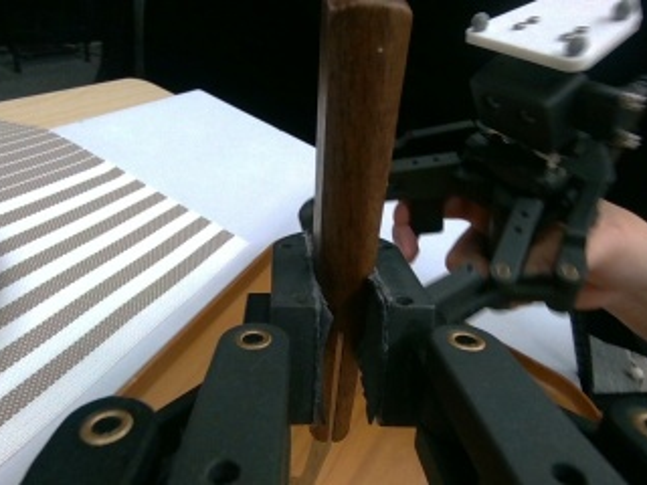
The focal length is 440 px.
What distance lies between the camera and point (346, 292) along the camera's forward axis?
0.090m

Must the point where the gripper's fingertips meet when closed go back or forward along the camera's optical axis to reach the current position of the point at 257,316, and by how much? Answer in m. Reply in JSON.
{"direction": "back", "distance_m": 0.026}

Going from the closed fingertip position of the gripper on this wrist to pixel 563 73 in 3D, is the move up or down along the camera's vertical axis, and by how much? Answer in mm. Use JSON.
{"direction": "up", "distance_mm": 77}

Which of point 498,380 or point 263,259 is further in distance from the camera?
point 263,259

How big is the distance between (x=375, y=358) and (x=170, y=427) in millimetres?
39

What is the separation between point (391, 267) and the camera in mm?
93

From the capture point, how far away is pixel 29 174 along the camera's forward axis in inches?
12.76

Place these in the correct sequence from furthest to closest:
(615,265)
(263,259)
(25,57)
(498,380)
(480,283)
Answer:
(25,57), (263,259), (615,265), (480,283), (498,380)

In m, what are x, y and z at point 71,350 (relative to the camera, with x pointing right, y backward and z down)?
(-0.136, -0.226, 0.058)

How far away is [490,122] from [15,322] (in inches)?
10.59

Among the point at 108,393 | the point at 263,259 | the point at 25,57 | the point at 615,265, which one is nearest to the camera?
the point at 108,393

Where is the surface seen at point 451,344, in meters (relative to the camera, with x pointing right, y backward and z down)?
(0.020, -0.071, 0.016)

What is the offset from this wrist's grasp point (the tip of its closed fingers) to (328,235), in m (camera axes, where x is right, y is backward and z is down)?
(-0.001, 0.029, -0.009)

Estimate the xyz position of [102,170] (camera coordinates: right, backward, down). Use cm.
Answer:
(-19.0, -36.2, -6.1)

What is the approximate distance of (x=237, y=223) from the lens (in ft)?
1.217

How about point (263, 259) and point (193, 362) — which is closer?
point (193, 362)

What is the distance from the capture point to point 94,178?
13.71 inches

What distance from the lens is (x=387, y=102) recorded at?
0.234 feet

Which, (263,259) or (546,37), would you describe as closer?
(546,37)

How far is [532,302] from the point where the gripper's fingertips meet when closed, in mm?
107

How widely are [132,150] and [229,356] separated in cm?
39.2

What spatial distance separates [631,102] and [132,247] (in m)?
0.292

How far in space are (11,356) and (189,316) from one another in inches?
3.83

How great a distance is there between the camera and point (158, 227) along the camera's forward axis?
1.087 ft

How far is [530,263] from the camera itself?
0.603 feet

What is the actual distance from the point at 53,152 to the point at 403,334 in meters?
0.382

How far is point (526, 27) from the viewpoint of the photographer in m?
0.196
